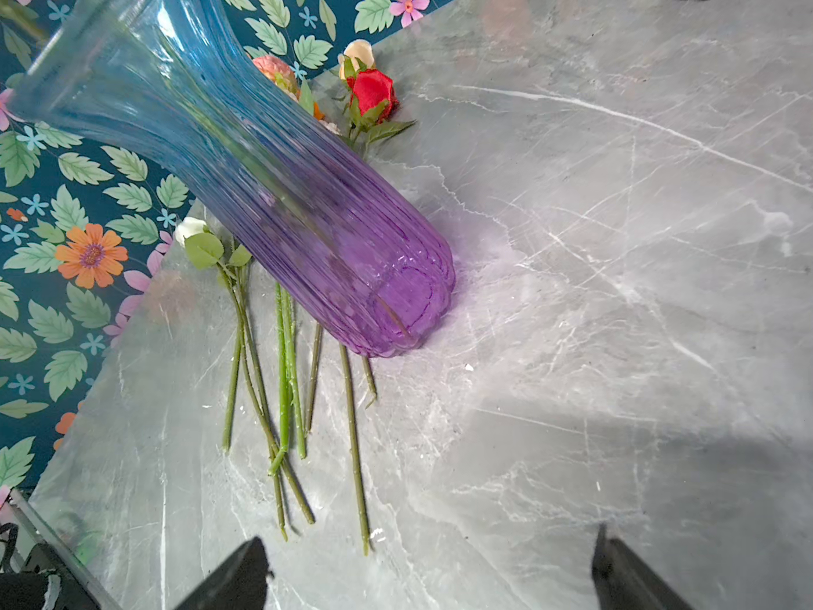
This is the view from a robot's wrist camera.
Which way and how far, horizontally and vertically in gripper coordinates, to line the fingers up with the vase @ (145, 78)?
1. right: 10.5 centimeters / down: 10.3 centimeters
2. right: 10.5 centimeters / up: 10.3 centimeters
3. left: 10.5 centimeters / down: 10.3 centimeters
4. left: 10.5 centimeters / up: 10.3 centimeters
4.
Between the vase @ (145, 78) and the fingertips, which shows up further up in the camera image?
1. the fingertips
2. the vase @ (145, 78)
2.
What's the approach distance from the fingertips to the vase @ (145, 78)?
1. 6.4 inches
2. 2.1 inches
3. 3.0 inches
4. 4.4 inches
4.
